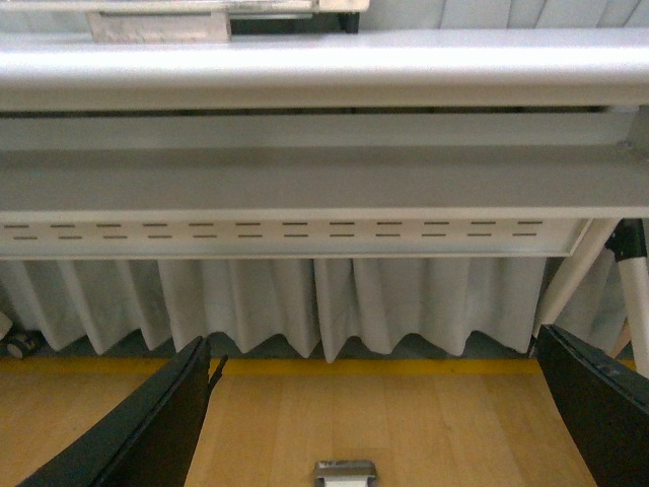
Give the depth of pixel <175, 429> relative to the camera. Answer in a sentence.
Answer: Seen from the camera, pixel <175, 429> lies at a depth of 8.1 centimeters.
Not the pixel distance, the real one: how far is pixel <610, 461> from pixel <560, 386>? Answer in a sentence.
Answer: Pixel <560, 386> lies at a distance from pixel <610, 461> of about 1.7 centimeters.
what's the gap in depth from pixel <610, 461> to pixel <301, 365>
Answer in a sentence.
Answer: The front-to-back separation from pixel <610, 461> back to pixel <301, 365> is 85.5 centimeters.
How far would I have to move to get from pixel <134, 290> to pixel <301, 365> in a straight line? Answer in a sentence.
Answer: The distance of pixel <134, 290> from pixel <301, 365> is about 42.0 centimeters.
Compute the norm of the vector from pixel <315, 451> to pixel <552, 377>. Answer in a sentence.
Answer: A string stretched from pixel <315, 451> to pixel <552, 377> would measure 78.3 centimeters.
